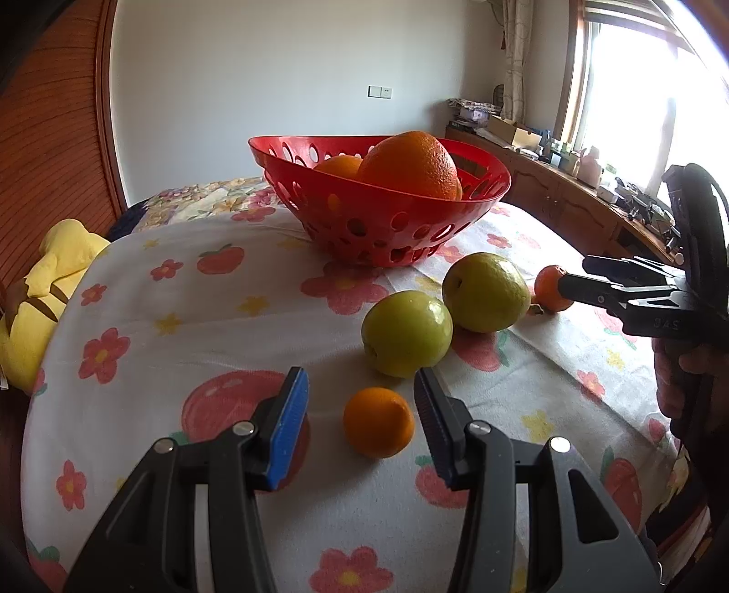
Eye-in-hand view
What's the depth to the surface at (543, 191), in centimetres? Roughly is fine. Around 118 centimetres
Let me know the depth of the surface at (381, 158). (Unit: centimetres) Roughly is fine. Around 17 centimetres
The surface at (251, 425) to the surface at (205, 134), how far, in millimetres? Around 2061 millimetres
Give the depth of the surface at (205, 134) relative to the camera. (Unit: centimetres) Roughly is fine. Around 142 centimetres
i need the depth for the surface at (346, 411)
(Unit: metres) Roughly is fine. Around 0.12 metres
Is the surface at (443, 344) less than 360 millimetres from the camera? Yes
